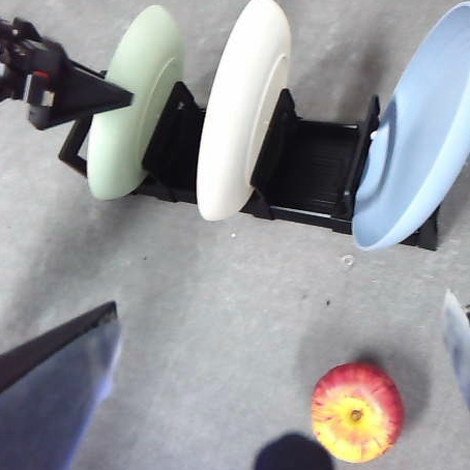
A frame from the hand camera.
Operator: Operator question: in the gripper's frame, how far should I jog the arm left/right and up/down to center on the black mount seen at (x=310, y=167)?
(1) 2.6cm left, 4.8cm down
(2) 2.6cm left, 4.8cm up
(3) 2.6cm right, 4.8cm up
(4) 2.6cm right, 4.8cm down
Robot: 4
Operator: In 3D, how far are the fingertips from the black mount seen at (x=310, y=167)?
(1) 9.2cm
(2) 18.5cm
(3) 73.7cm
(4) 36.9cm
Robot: 4
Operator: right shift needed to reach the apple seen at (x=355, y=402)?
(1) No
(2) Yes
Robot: 2
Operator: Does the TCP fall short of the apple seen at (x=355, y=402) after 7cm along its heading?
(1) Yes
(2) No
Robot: 1
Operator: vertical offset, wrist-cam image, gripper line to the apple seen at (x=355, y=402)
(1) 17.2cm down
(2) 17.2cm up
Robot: 1
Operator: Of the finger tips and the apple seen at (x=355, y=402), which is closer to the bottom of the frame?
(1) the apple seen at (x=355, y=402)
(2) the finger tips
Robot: 1
